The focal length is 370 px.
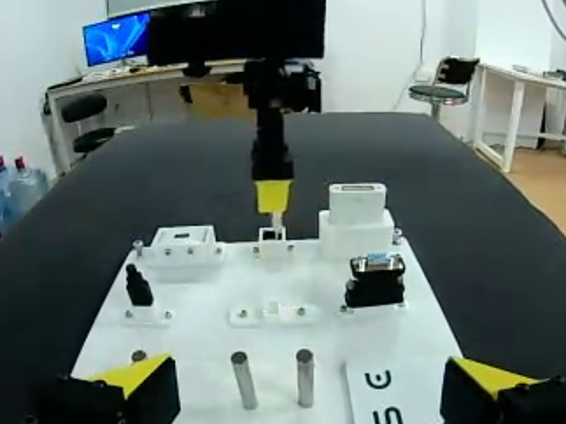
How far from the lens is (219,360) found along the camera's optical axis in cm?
21.2

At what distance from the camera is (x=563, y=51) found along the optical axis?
2.354 m

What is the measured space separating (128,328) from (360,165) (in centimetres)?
37.2

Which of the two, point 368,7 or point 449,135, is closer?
point 449,135

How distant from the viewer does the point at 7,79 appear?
5.929ft

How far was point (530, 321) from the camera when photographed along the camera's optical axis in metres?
0.219

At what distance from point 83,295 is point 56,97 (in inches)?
105.23

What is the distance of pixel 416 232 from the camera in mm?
341

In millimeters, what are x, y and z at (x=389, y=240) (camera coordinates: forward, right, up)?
(294, 88, -24)

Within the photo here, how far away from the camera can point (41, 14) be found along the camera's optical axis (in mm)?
1995

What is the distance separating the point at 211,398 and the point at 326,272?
139 millimetres

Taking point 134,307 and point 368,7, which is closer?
point 134,307

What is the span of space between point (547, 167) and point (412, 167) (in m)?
2.740

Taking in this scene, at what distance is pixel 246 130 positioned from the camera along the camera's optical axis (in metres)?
0.696

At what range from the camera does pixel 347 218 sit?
0.290 m

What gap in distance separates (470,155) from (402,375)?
1.506 ft

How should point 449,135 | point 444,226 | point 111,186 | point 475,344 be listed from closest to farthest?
1. point 475,344
2. point 444,226
3. point 111,186
4. point 449,135

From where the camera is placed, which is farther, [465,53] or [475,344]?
[465,53]

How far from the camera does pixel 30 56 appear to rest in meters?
1.992

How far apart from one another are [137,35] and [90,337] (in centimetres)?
296.3

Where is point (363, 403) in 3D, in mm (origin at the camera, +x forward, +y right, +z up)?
(177, 42, -104)

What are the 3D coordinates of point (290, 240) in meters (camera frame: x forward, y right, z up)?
(0.329, 0.006, -0.026)

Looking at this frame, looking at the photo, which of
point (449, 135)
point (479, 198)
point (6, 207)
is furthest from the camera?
point (6, 207)
